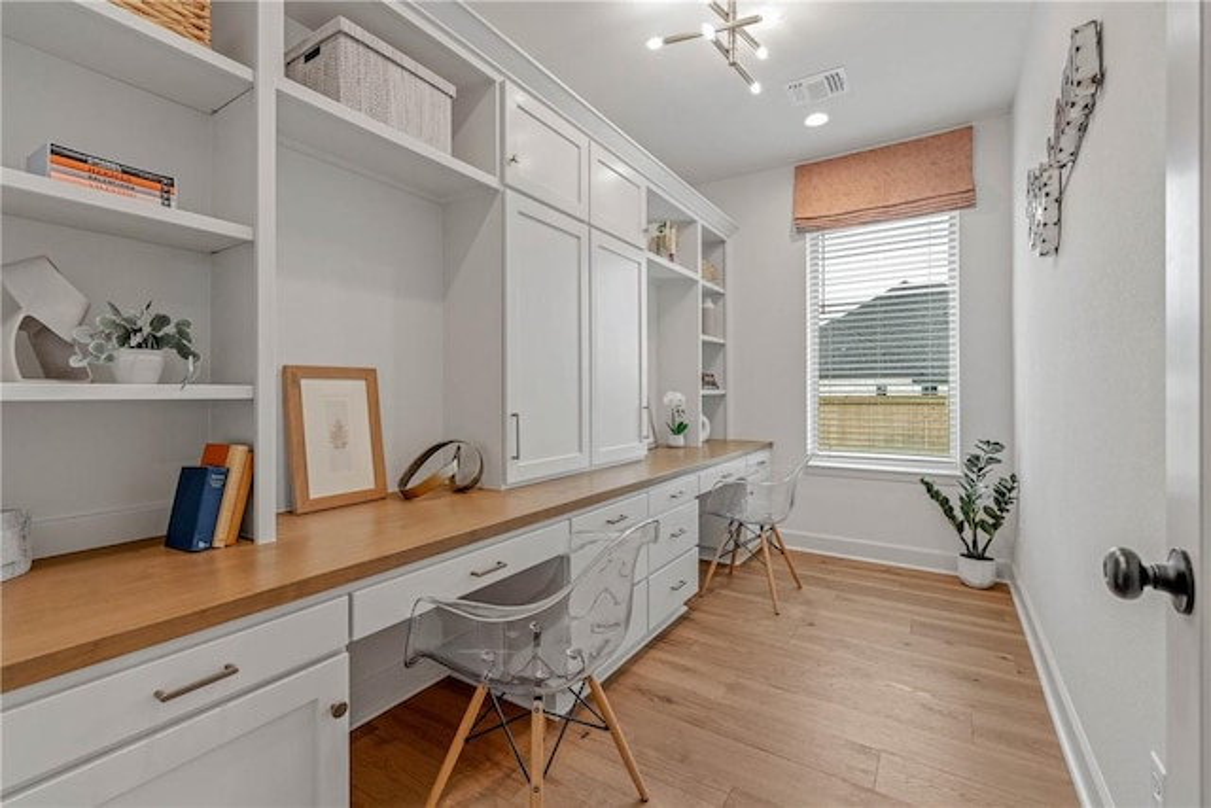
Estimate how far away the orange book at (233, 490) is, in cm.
132.5
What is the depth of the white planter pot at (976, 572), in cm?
313.3
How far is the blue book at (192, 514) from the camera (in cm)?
129.6
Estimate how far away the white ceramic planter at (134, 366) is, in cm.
121.3
